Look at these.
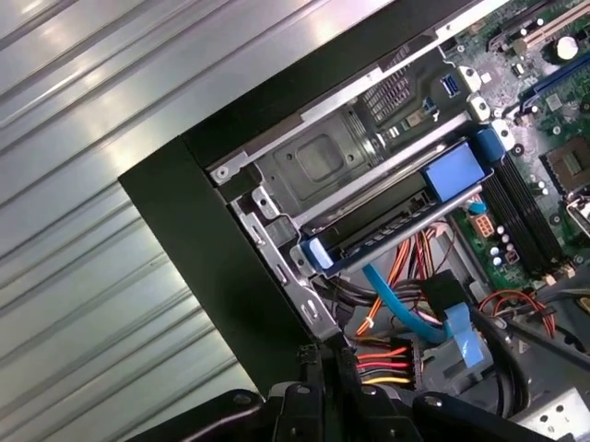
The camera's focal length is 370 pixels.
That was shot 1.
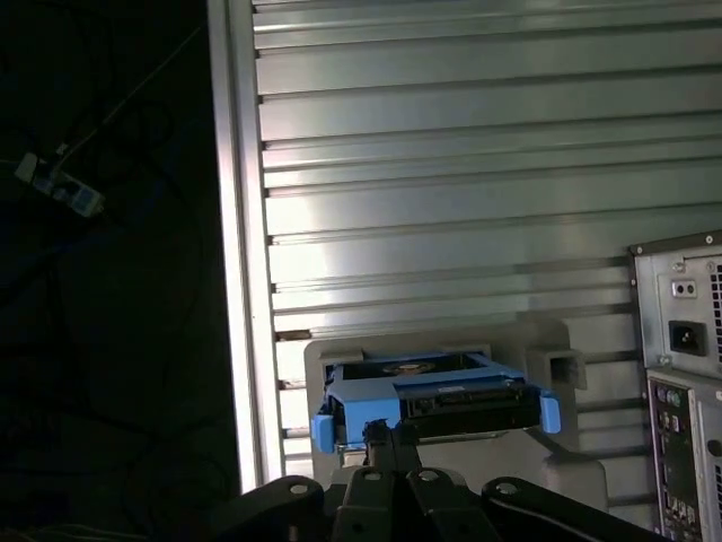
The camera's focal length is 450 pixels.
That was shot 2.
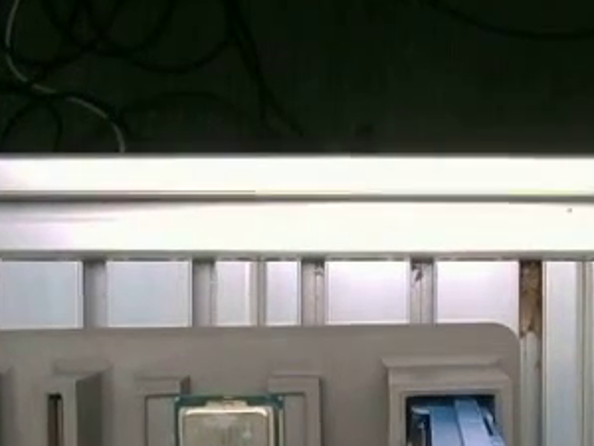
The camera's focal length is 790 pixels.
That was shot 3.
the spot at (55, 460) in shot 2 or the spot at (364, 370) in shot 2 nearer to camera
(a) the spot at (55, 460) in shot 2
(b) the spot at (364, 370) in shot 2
b
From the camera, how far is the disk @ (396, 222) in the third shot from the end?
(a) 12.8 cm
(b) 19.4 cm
b
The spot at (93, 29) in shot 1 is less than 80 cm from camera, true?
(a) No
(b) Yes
b
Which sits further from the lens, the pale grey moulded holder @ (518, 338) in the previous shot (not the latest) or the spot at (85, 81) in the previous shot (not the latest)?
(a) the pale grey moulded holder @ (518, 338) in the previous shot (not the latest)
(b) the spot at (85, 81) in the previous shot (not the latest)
b
